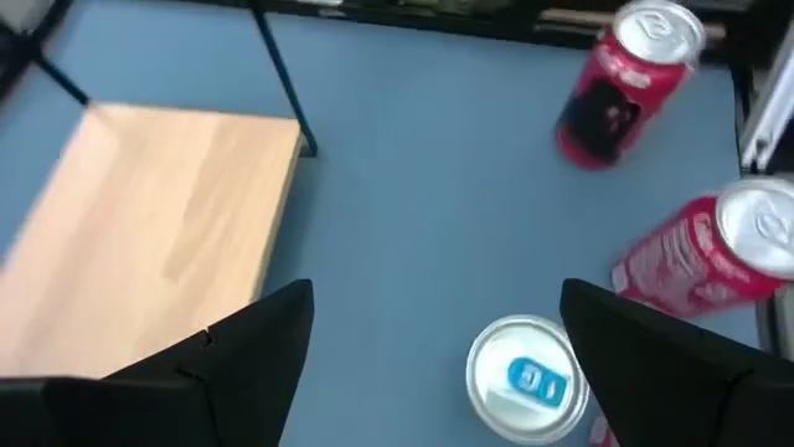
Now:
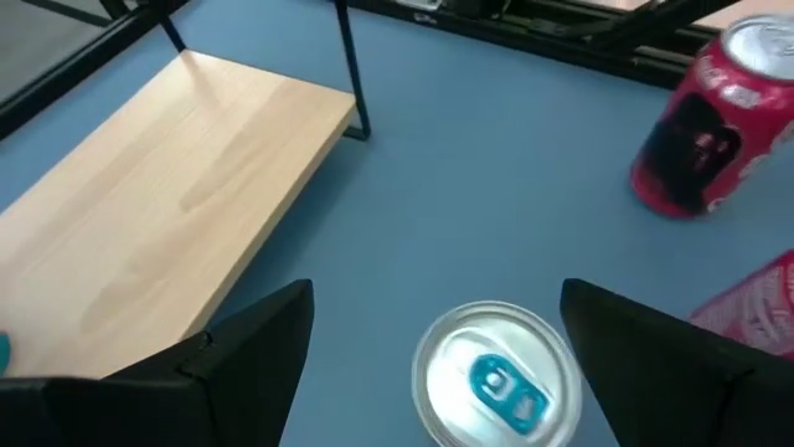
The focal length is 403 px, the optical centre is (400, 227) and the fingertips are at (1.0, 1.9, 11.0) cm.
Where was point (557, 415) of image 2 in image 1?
[574, 391]
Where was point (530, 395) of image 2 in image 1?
[553, 382]
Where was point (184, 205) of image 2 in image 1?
[170, 271]
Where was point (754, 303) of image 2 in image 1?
[674, 248]
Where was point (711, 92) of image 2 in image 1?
[613, 77]
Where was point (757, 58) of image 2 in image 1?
[643, 46]
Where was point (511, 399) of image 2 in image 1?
[540, 386]
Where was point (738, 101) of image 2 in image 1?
[635, 83]
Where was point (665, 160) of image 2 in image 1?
[583, 127]
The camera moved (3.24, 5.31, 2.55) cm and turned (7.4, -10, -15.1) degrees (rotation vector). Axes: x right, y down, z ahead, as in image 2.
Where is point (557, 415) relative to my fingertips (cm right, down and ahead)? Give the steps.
Same point in image 1: (574, 391)
Lens distortion: small
Without the rotation = (574, 391) rotated by (-7.4, 10, 15.1) degrees = (615, 532)
Disparity in y = 532 - 415 = 117 px
Pixels from centre = 532 - 227 = 305 px
Depth = (focal length * move down - pixels from centre * move ahead) / disparity = (403 * 5.31 - 305 * 2.55) / 117 = (2139.93 - 777.75) / 117 = 1362.18 / 117 = 11.6 cm
Right of the camera = (x - centre x) * depth / focal length = (557 - 400) * 11.6 / 403 = 4.5 cm
Down from the camera = (y - centre y) * depth / focal length = (415 - 227) * 11.6 / 403 = 5.4 cm
Offset = (right, down, depth) - fingertips = (4.5, 5.4, 11.6) - (1.0, 1.9, 11.0) = (3.5, 3.5, 0.6) cm
Would the fingertips close on that exact spot? no
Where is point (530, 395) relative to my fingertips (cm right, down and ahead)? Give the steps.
Same point in image 1: (553, 382)
Lens distortion: small
Without the rotation = (553, 382) rotated by (-7.4, 10, 15.1) degrees = (592, 512)
Disparity in y = 512 - 395 = 117 px
Pixels from centre = 512 - 227 = 285 px
Depth = (focal length * move down - pixels from centre * move ahead) / disparity = (403 * 5.31 - 285 * 2.55) / 117 = (2139.93 - 726.75) / 117 = 1413.18 / 117 = 12.1 cm
Right of the camera = (x - centre x) * depth / focal length = (530 - 400) * 12.1 / 403 = 3.9 cm
Down from the camera = (y - centre y) * depth / focal length = (395 - 227) * 12.1 / 403 = 5.0 cm
Offset = (right, down, depth) - fingertips = (3.9, 5.0, 12.1) - (1.0, 1.9, 11.0) = (2.9, 3.1, 1.1) cm
Would the fingertips close on that exact spot? no
